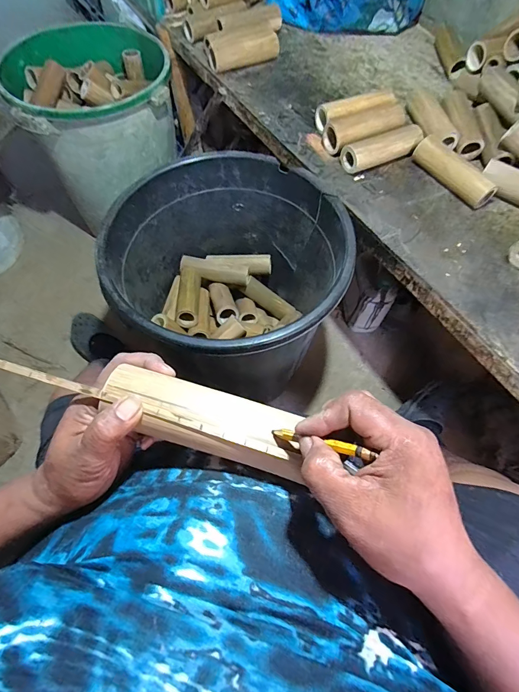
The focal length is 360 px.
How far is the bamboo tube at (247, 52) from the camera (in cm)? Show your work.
Endpoints: (206, 56), (279, 40)
True span ≈ 19.3 cm
Span in pixels = √((279 - 206)² + (56 - 40)²) = 75 px
Distance from the camera = focal length × true span / span in pixels = 360 × 19.3 / 75 = 92.6 cm
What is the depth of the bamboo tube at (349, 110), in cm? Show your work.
Endpoints: (315, 125), (393, 93)
True span ≈ 19.5 cm
Span in pixels = √((393 - 315)² + (125 - 93)²) = 84 px
Distance from the camera = focal length × true span / span in pixels = 360 × 19.5 / 84 = 83.6 cm
